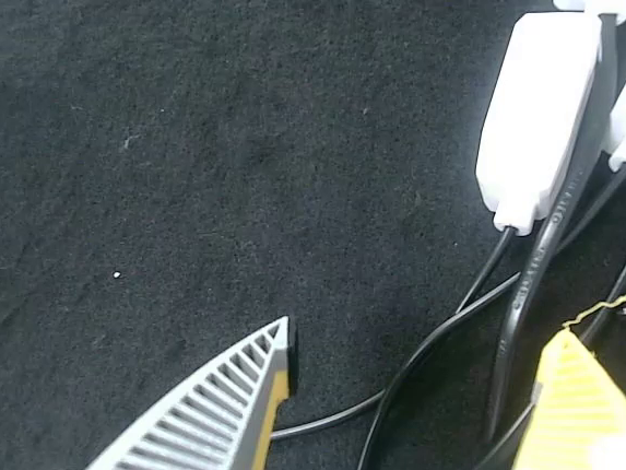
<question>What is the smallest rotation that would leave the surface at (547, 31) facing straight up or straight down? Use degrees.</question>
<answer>6</answer>
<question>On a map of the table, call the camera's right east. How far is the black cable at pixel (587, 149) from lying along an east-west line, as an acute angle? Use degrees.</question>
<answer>69</answer>
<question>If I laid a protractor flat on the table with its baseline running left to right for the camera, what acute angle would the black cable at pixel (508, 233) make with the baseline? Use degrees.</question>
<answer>57</answer>
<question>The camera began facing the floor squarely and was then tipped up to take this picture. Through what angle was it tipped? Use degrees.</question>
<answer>21</answer>
